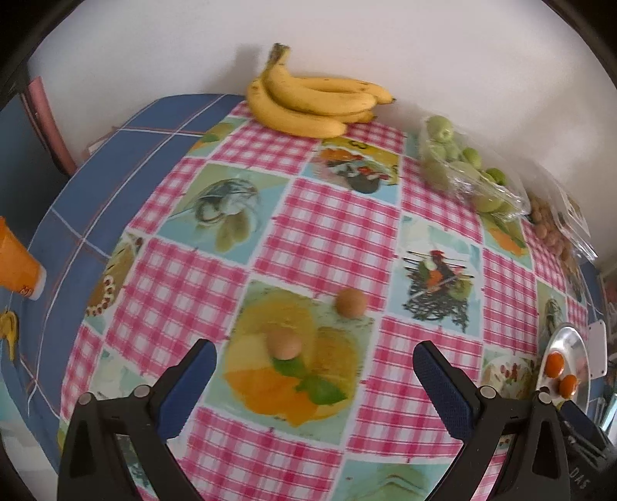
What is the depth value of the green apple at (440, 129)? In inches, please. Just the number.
10.0
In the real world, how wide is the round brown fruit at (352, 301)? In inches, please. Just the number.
1.0
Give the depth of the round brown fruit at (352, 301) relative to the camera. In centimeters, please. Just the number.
18.3
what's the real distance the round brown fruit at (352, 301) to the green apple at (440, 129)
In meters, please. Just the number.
0.276
